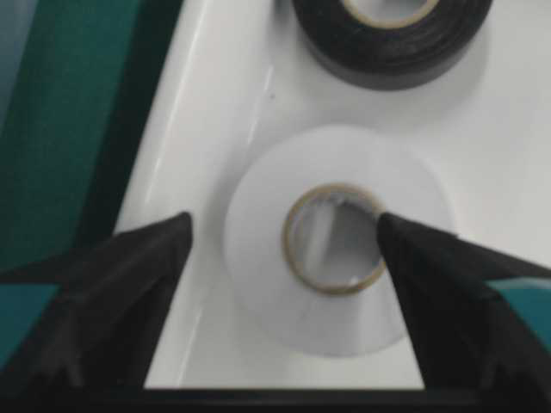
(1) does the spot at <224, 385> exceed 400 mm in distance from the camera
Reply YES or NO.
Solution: NO
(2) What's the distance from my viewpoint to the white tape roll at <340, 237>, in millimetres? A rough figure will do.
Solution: 188
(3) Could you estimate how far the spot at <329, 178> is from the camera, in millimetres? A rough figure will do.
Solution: 182
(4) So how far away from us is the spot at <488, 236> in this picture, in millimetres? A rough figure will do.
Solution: 190
